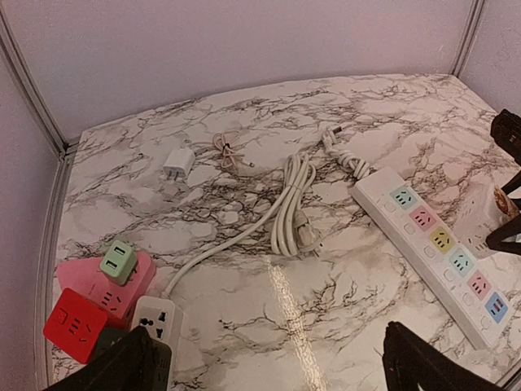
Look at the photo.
**In this wrist-camera image, is the red adapter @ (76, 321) closer to the camera than the plug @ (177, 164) or farther from it?**
closer

**Is the plug positioned to the left of the end effector?**
yes

**The red adapter to the left of the fingertips?**
yes

**Say the robot moves its gripper 200 mm forward in the direction it's pointing. Would the fingertips end up short of where they'd be level with the white power strip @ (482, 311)?**
no

**If the goal is to move the gripper away from the white power strip, is the correct sideways direction left or right?**
left

**To drag the plug across to the white power strip, does it go up or down in the image?**
down

**To land on the red adapter, should the plug move up or down on screen?**
down

